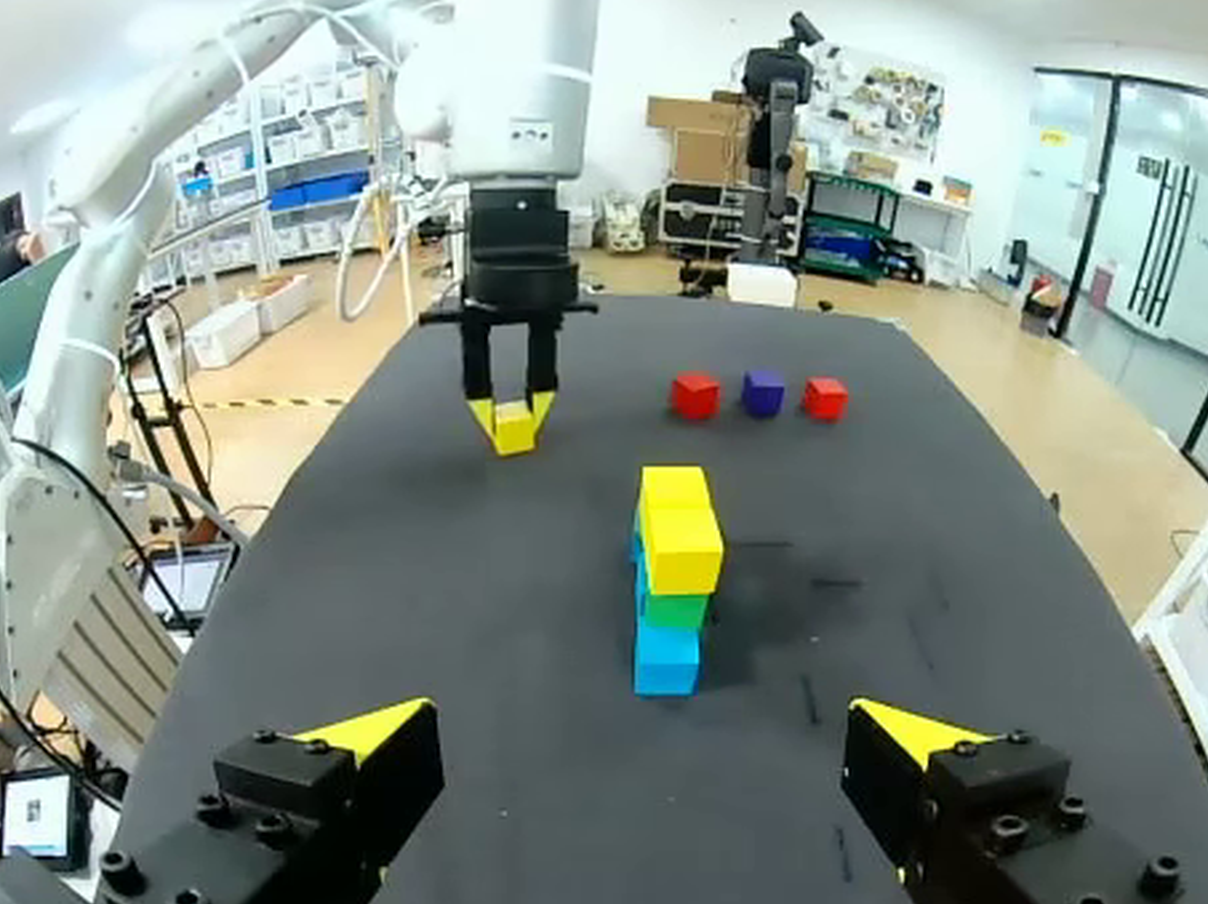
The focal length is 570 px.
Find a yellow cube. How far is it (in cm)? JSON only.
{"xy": [684, 537], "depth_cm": 24.9}
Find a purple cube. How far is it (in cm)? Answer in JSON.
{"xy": [761, 396], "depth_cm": 50.9}
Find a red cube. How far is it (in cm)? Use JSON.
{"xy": [825, 396], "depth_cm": 50.9}
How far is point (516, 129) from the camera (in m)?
0.28
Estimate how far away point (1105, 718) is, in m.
0.27
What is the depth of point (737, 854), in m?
0.22
